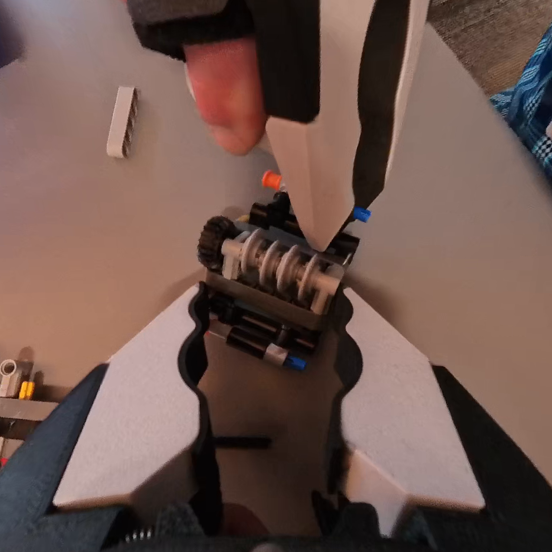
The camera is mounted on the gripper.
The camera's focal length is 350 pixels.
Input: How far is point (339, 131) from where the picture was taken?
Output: 10 cm
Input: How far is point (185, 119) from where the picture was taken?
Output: 19 cm
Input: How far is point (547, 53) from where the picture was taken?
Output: 18 cm
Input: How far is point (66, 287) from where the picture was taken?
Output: 16 cm
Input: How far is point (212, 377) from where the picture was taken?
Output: 15 cm
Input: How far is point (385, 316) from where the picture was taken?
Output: 16 cm
